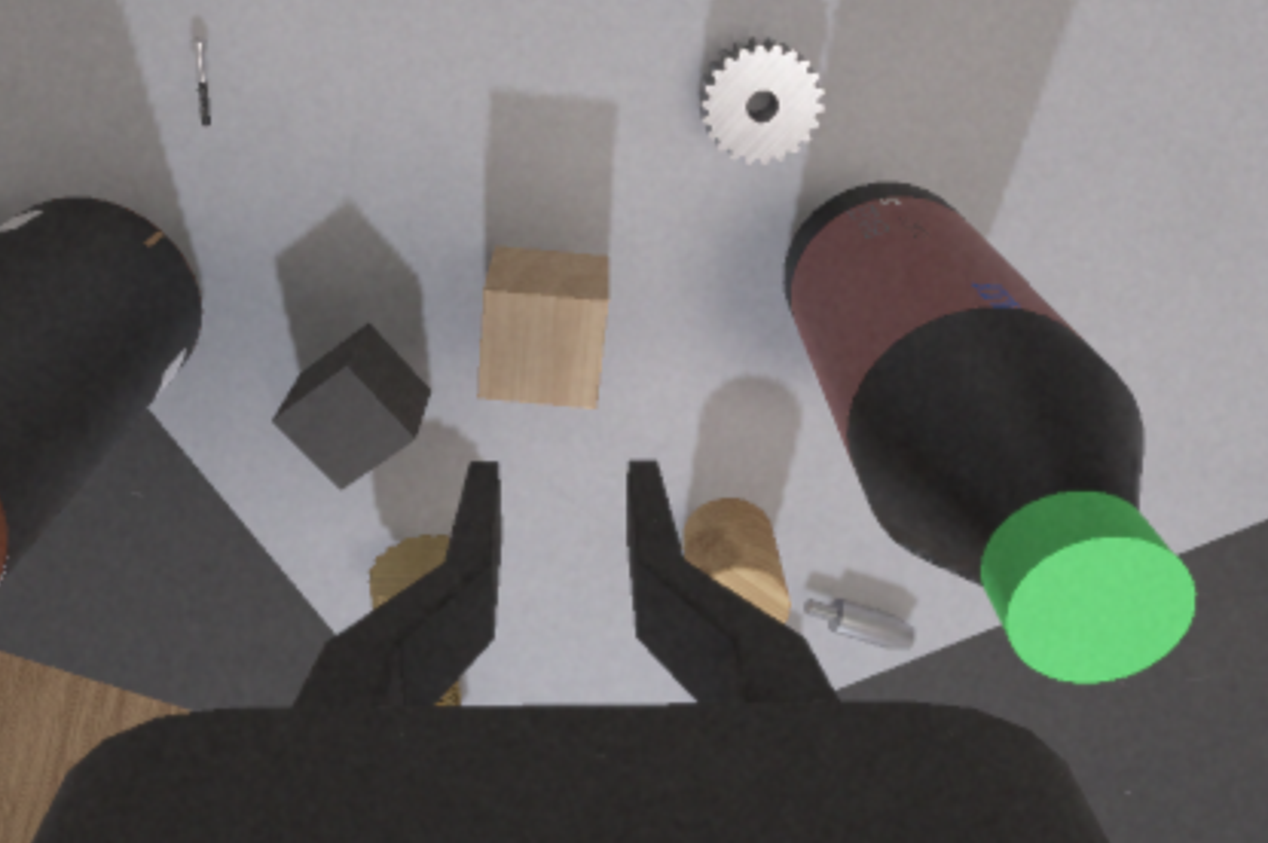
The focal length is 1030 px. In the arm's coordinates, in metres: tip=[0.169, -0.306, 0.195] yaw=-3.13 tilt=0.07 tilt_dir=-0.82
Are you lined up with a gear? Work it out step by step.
Gear: at (774, 117)
Where the gripper would land: (580, 251)
Error right in the picture ≈ 0.053 m
Error up in the picture ≈ 0.045 m
Picture right, in the arm's axes = (cos(yaw), sin(yaw)) = (cos(-3.13), sin(-3.13)) = (-1.000, -0.012)
Picture up, in the arm's axes = (-sin(yaw), cos(yaw)) = (0.012, -1.000)
Move = error right × picture right + error up × picture up = 0.053 × (-1.000, -0.012) + 0.045 × (0.012, -1.000) = (-0.052, -0.046) m
Goal = tip + move = (0.169, -0.306) + (-0.052, -0.046) = (0.117, -0.352) m
Distance to move = √((-0.052)² + (-0.046)²) = 0.069 m
Lined up (within 0.02 m)? 0.069 ≥ 0.02, so no
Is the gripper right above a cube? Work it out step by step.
Cube: at (542, 328)
Where the gripper would land: (580, 251)
Error right in the picture ≈ -0.010 m
Error up in the picture ≈ -0.010 m
Picture right, in the arm's axes = (cos(yaw), sin(yaw)) = (cos(-3.13), sin(-3.13)) = (-1.000, -0.012)
Picture up, in the arm's axes = (-sin(yaw), cos(yaw)) = (0.012, -1.000)
Move = error right × picture right + error up × picture up = -0.010 × (-1.000, -0.012) + (-0.010) × (0.012, -1.000) = (0.010, 0.010) m
Goal = tip + move = (0.169, -0.306) + (0.010, 0.010) = (0.179, -0.296) m
Distance to move = √(0.010² + 0.010²) = 0.014 m
Lined up (within 0.02 m)? 0.014 < 0.02, so yes
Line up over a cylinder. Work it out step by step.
Cylinder: at (737, 551)
Where the gripper would land: (580, 251)
Error right in the picture ≈ 0.049 m
Error up in the picture ≈ -0.087 m
Picture right, in the arm's axes = (cos(yaw), sin(yaw)) = (cos(-3.13), sin(-3.13)) = (-1.000, -0.012)
Picture up, in the arm's axes = (-sin(yaw), cos(yaw)) = (0.012, -1.000)
Move = error right × picture right + error up × picture up = 0.049 × (-1.000, -0.012) + (-0.087) × (0.012, -1.000) = (-0.050, 0.086) m
Goal = tip + move = (0.169, -0.306) + (-0.050, 0.086) = (0.119, -0.220) m
Distance to move = √((-0.050)² + 0.086²) = 0.099 m
Already lined up (within 0.02 m)? 0.099 ≥ 0.02, so no
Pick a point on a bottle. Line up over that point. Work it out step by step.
Bottle: at (985, 429)
Where the gripper would land: (580, 251)
Error right in the picture ≈ 0.078 m
Error up in the picture ≈ 0.011 m (as if seen from straight overhead; perspective puts the point's pixel below the landing spot)
Picture right, in the arm's axes = (cos(yaw), sin(yaw)) = (cos(-3.13), sin(-3.13)) = (-1.000, -0.012)
Picture up, in the arm's axes = (-sin(yaw), cos(yaw)) = (0.012, -1.000)
Move = error right × picture right + error up × picture up = 0.078 × (-1.000, -0.012) + 0.011 × (0.012, -1.000) = (-0.078, -0.012) m
Goal = tip + move = (0.169, -0.306) + (-0.078, -0.012) = (0.091, -0.318) m
Distance to move = √((-0.078)² + (-0.012)²) = 0.079 m
Already lined up (within 0.02 m)? 0.079 ≥ 0.02, so no
